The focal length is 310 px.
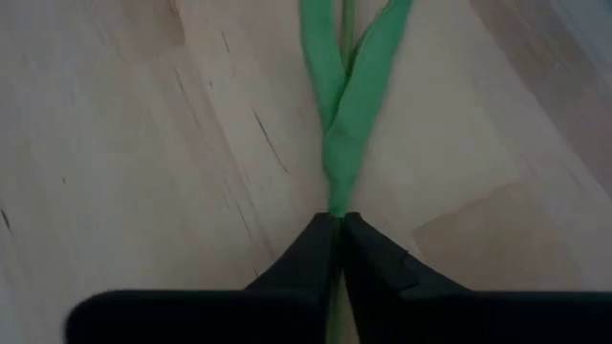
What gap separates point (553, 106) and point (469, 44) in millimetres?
36

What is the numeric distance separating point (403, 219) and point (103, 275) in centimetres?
10.2

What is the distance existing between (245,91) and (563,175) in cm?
11.2

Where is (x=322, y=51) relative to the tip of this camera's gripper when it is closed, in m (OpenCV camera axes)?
(-0.006, -0.062, 0.001)

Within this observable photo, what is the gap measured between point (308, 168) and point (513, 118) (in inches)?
2.87

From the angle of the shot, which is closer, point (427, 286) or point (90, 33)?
point (427, 286)

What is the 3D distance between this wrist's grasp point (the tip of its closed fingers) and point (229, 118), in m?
0.05

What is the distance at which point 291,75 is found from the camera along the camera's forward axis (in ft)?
0.36

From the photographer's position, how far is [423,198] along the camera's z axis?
4.00 inches

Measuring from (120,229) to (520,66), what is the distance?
0.15m

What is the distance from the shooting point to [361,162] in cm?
10.4

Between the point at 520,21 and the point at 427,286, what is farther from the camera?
the point at 520,21

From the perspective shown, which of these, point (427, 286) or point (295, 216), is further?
point (295, 216)

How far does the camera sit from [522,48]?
0.11 metres

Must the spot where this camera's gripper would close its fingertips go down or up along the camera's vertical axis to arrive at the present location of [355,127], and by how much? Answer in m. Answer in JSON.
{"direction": "up", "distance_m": 0.034}

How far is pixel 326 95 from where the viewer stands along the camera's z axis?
0.11 metres

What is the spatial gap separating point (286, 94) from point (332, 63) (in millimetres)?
19

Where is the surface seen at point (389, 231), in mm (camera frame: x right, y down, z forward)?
(26, 19, 101)

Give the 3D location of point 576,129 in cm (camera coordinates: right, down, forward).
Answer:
(9.1, -1.5, 10.5)

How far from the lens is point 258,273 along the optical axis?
0.334ft

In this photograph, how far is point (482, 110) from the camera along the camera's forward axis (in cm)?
10.5

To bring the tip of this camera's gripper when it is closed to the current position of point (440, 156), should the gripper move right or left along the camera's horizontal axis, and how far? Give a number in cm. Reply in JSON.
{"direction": "right", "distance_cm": 3.3}

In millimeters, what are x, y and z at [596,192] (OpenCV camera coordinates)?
(95, 6, 101)

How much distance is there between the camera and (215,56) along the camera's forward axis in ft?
0.37

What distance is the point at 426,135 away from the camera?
10.4 centimetres
